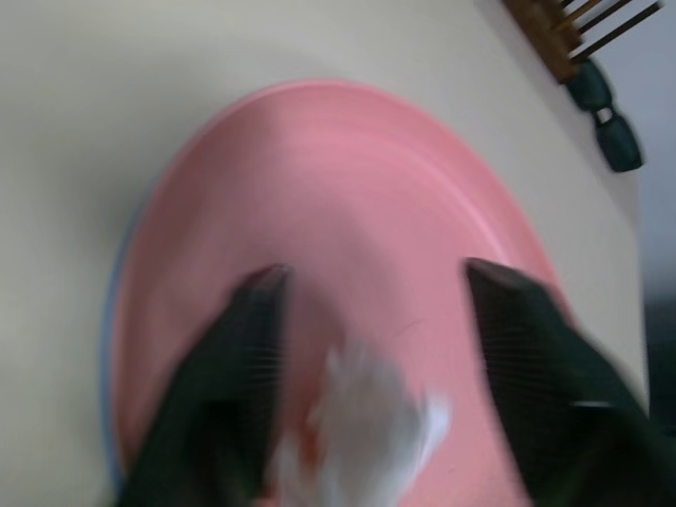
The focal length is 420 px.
**Let me know the depth of the spot at (397, 129). (Unit: inches) Roughly is fine. Write numbers in words.**
Seven inches.

**From the camera's point of view, which is nearer: the spot at (254, 282) or the spot at (360, 329)?**
The spot at (254, 282).

**Which lies at a shorter distance from the camera: the spot at (150, 212) or the spot at (388, 293)?**
The spot at (150, 212).

**Please tell me the depth of the spot at (255, 249) as seen from the camera. (Unit: inches) Roughly is fine. Write numbers in words.**
Five inches.

**What distance is the spot at (339, 180) from the camera at? (Unit: inches) Roughly is fine. Write numbers in words.**
Seven inches.

**Distance, the spot at (254, 282) to the spot at (255, 249)? (Unit: inches) Roughly is fine. Write numbers in words.**
Two inches.

